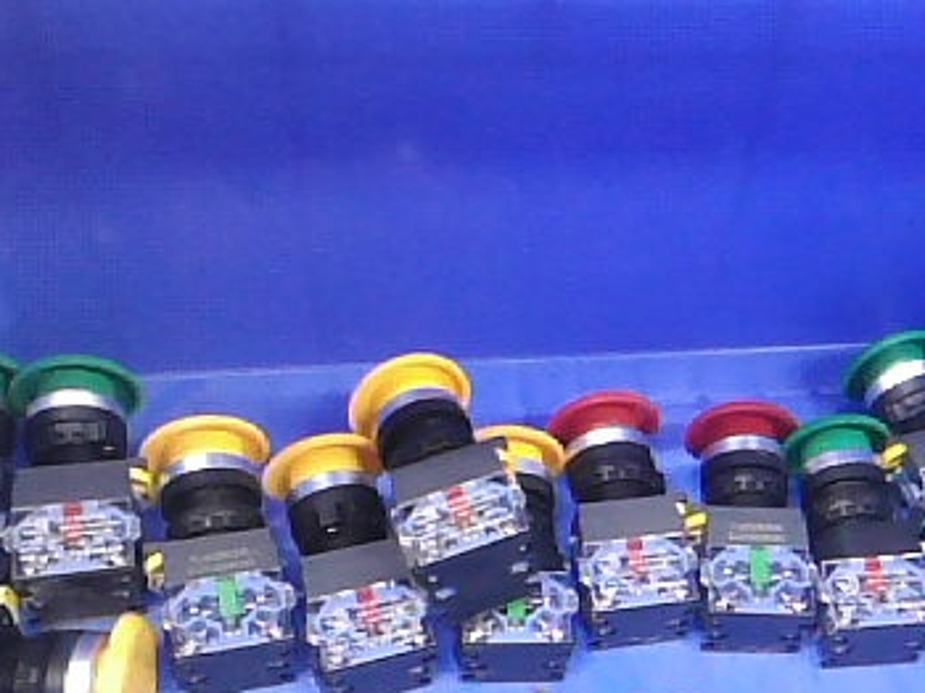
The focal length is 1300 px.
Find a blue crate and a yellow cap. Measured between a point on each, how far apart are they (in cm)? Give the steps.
Blue crate: at (247, 178), depth ≈ 38.0 cm
Yellow cap: at (410, 371), depth ≈ 39.4 cm
Offset in the image plane ≈ 7.1 cm
Depth offset = 39.4 - 38.0 = 1.4 cm
Distance = √(offset in the image plane² + depth offset²) = √(7.1² + 1.4²) = 7.2 cm
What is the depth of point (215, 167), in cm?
37.4
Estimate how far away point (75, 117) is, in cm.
35.4
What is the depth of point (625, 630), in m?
0.40
